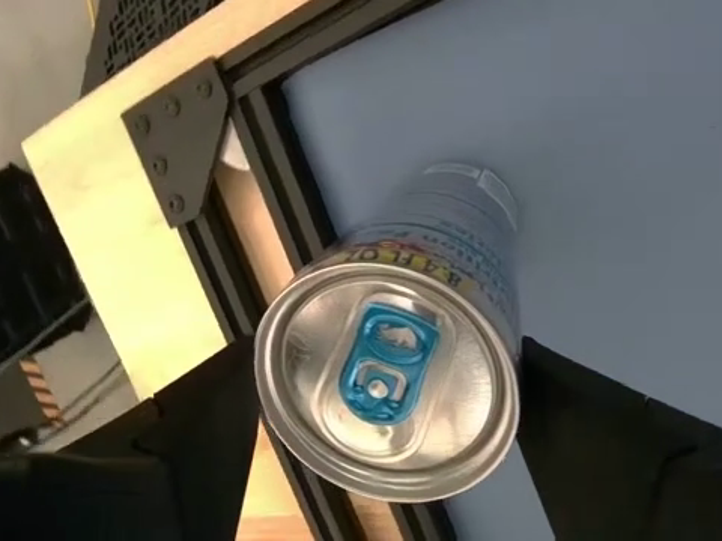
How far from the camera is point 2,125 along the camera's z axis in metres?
1.39

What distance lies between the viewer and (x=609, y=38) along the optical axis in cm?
18.6

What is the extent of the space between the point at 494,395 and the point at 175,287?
22.8 cm

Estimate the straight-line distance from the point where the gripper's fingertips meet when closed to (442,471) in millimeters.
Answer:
27

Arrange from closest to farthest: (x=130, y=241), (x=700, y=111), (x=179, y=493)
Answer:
(x=179, y=493) → (x=700, y=111) → (x=130, y=241)

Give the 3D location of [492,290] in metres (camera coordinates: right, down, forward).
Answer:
(0.025, 0.004, 0.095)

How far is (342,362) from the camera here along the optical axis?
9.4 cm

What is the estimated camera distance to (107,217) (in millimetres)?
285

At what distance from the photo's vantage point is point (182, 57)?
0.24 meters

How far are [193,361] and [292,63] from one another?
0.17 meters

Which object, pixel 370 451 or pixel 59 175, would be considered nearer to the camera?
pixel 370 451

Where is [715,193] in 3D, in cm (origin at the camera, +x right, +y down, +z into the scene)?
(13.3, -2.9, 18.8)

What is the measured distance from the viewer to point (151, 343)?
0.29 metres

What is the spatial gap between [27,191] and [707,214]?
1.60 meters

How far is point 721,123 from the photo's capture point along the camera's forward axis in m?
0.18

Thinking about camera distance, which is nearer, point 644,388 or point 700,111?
point 700,111

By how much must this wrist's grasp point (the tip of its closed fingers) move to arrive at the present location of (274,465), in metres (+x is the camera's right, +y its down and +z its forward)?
(-0.056, 0.093, 0.171)

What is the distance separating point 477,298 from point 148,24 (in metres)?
0.64

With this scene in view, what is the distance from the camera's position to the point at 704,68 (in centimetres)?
17.9

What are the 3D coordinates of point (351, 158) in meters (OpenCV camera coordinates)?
(-0.005, -0.053, 0.230)

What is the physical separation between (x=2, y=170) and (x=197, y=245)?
1.44 metres

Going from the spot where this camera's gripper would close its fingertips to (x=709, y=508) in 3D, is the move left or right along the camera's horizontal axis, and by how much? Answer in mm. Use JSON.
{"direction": "right", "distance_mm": 34}

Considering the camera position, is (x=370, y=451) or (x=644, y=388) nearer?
(x=370, y=451)

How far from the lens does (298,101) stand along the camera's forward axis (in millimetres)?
231

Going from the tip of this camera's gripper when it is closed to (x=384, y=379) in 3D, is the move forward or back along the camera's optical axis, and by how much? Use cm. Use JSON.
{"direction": "back", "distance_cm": 1.8}

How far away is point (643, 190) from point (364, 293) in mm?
155

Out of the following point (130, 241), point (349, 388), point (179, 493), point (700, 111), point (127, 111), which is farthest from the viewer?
point (130, 241)
